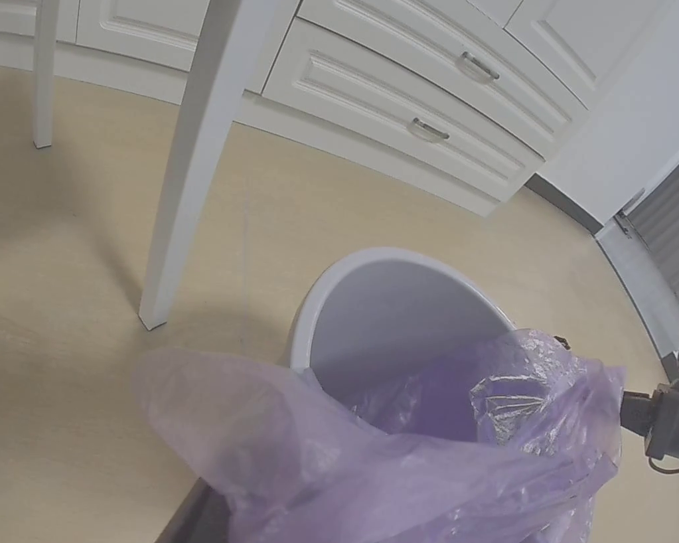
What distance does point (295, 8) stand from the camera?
537mm

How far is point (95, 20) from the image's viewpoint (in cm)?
44.5

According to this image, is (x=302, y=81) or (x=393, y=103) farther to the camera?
(x=393, y=103)

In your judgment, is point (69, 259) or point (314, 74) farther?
point (314, 74)

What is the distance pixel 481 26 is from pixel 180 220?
732 mm

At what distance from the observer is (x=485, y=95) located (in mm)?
742

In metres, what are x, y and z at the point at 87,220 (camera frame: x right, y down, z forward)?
(-0.335, -0.071, 0.378)

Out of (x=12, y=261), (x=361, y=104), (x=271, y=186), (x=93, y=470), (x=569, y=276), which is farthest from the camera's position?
(x=569, y=276)

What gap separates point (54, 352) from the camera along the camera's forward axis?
0.881 feet

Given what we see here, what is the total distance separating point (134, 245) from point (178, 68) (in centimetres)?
42.4

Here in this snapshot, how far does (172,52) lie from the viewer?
54.6 centimetres

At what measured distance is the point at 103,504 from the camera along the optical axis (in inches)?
8.78

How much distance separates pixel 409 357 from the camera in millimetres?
320

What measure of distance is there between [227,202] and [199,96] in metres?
0.387

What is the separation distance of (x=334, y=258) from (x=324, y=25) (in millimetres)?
444

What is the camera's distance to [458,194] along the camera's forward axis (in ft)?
3.302

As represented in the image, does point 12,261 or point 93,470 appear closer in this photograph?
point 93,470

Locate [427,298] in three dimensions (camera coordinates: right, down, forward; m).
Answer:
(0.073, 0.022, 0.286)

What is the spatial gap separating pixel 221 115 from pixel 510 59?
2.541 feet

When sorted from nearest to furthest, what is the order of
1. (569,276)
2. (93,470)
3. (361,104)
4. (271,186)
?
(93,470)
(271,186)
(361,104)
(569,276)

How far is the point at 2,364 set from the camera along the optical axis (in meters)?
0.228

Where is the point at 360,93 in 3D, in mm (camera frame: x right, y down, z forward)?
(59, -382, 707)

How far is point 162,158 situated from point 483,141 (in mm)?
767
